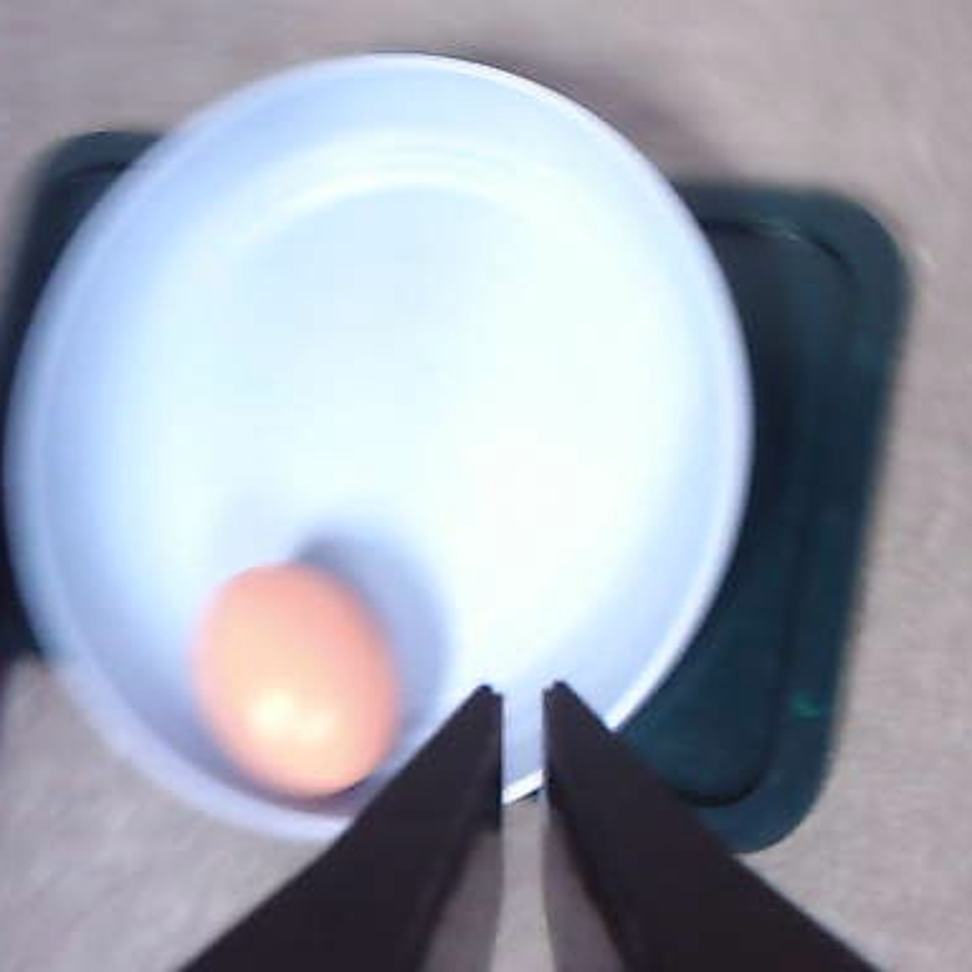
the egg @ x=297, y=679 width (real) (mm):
47
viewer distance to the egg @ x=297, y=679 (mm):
269
